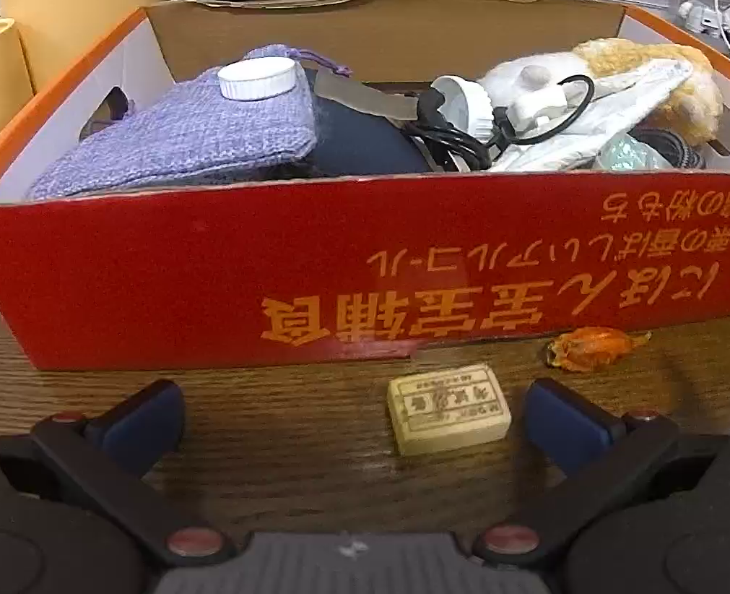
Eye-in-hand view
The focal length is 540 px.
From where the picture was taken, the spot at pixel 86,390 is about 0.161 m away.
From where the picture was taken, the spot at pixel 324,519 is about 0.134 m away.
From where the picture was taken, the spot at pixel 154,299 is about 0.141 m away.
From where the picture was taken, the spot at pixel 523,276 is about 0.150 m away.
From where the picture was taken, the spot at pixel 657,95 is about 0.181 m away.
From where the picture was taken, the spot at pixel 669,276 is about 0.159 m away.
